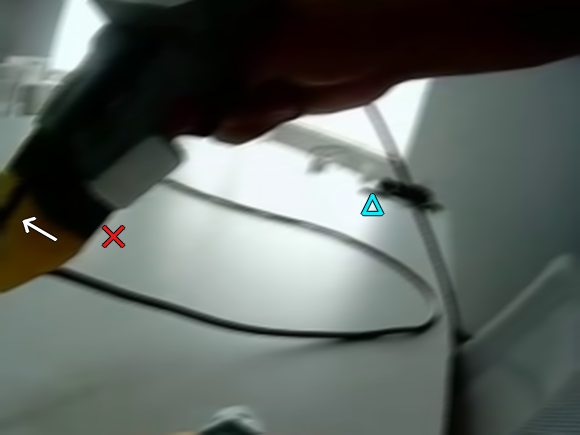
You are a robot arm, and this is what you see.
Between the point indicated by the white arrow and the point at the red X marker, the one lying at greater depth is the point at the red X marker.
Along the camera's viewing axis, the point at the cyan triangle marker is 1194 mm out.
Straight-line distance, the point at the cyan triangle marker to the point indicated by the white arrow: 1138 mm.
